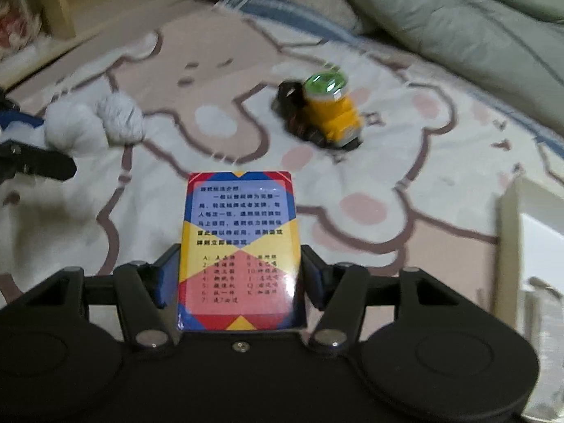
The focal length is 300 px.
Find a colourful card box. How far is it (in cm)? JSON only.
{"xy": [239, 243], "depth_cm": 12.6}
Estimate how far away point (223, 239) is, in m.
0.127
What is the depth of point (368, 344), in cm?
5.1
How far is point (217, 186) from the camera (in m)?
0.144
